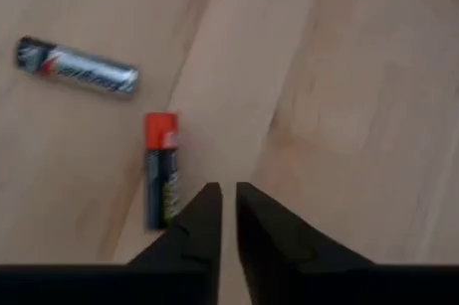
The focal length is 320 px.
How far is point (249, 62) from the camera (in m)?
0.150
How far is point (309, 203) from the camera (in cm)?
15.0
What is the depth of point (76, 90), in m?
0.140
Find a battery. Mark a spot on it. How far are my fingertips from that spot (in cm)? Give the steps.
Where the fingertips would meet: at (225, 197), depth ~ 11.0 cm
Battery: at (81, 69), depth ~ 13.0 cm
Ahead = object depth - fingertip depth = 13.0 - 11.0 = 2.0 cm
Right of the fingertips ~ -5.6 cm
Down from the fingertips ~ -4.8 cm
Distance = sqrt(ahead**2 + right**2 + down**2) = sqrt(2.0**2 + (-5.6)**2 + (-4.8)**2) = 7.6 cm
